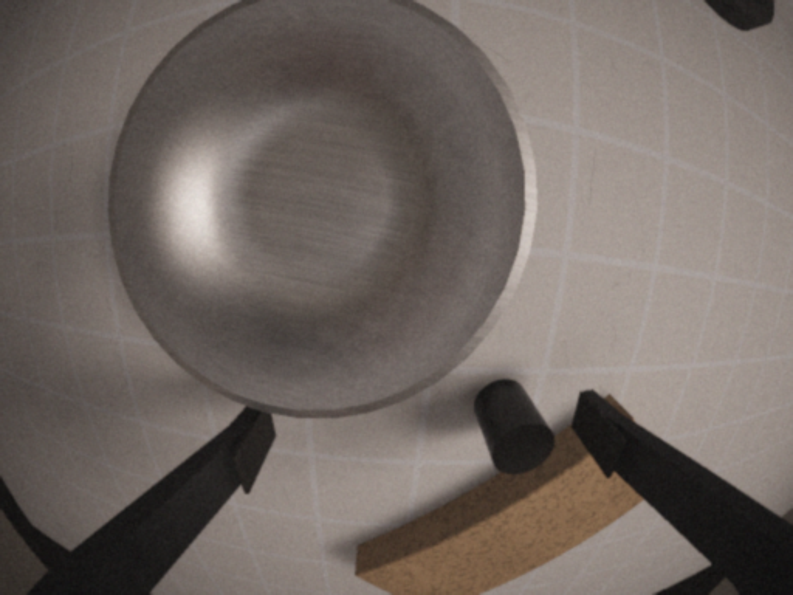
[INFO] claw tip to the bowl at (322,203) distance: 7.9cm
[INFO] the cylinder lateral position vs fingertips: 2.7cm to the right
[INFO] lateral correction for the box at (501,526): Right
